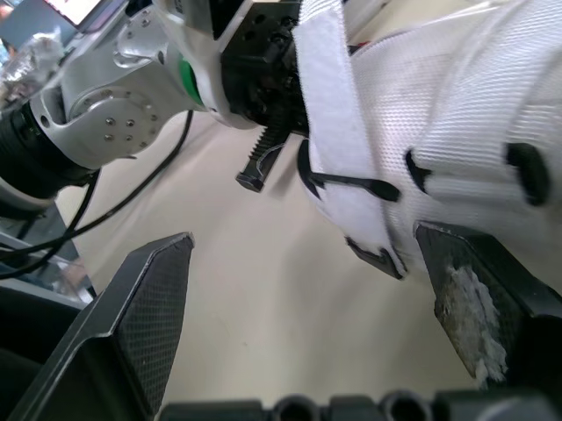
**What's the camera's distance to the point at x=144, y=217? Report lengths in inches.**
10.9 inches

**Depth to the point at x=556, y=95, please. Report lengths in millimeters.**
63 millimeters

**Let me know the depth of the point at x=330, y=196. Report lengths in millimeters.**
110 millimeters

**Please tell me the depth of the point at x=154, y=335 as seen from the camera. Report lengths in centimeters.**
6.9 centimeters

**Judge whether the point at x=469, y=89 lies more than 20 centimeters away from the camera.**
nope

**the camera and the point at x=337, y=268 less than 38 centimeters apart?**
yep

